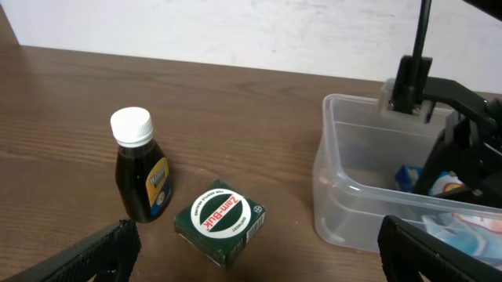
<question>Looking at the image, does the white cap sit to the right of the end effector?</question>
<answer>No.</answer>
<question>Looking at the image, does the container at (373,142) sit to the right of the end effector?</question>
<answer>Yes.</answer>
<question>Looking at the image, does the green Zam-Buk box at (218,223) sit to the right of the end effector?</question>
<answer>No.</answer>
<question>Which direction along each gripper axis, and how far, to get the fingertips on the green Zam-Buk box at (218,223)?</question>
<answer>3.1 centimeters left / 9.6 centimeters down / 10.3 centimeters forward.</answer>
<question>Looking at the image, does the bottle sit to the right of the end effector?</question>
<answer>No.</answer>
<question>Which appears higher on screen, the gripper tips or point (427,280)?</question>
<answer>The gripper tips.</answer>
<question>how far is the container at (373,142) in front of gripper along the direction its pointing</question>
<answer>About 21.4 centimeters.</answer>
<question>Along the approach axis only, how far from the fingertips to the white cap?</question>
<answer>About 11.7 centimeters.</answer>
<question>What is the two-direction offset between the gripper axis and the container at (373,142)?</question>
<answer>15.1 centimeters right / 6.8 centimeters down.</answer>
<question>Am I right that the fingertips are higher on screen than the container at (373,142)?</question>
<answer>No.</answer>
